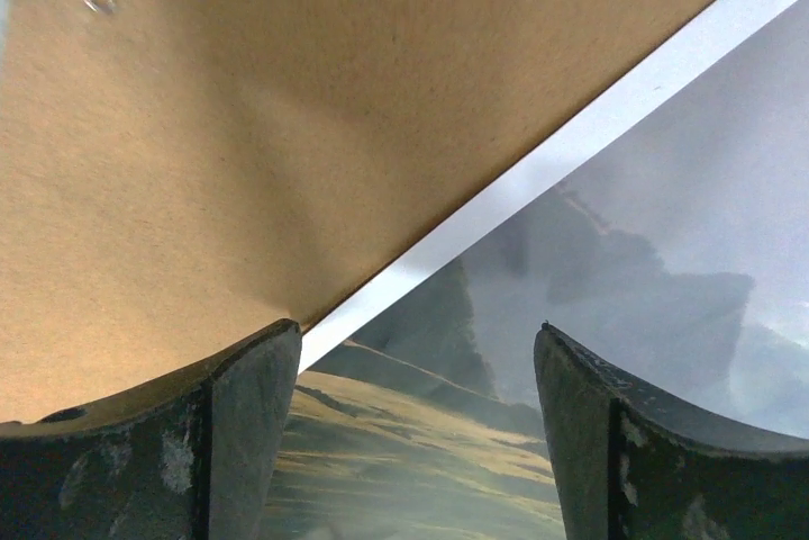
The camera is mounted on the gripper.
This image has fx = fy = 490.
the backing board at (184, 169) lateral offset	5 cm to the left
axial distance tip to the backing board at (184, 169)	1 cm
